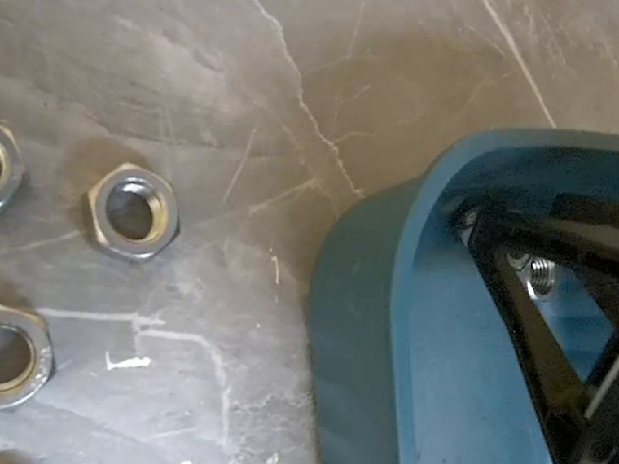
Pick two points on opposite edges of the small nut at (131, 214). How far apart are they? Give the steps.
True size ≈ 2.5 cm
Edges: (98, 242), (168, 184)
Size in pixels = sqrt((168 - 98)^2 + (242 - 184)^2) = 91 px
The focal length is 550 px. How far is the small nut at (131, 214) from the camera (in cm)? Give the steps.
Distance = focal length * true size / size in pixels = 550 * 2.5 / 91 = 15.1 cm
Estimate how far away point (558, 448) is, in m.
0.15
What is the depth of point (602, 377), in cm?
15.0
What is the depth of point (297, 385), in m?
0.20
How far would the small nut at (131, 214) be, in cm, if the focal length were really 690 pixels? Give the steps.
Distance = focal length * true size / size in pixels = 690 * 2.5 / 91 = 19.0 cm
